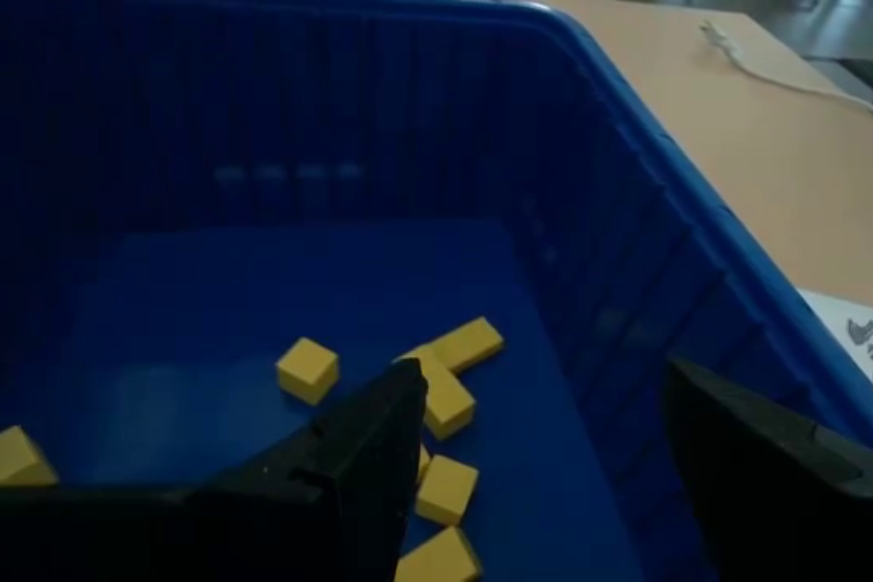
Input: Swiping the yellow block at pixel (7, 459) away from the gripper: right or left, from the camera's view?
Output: left
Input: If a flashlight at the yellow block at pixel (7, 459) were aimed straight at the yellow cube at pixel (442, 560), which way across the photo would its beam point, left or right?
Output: right
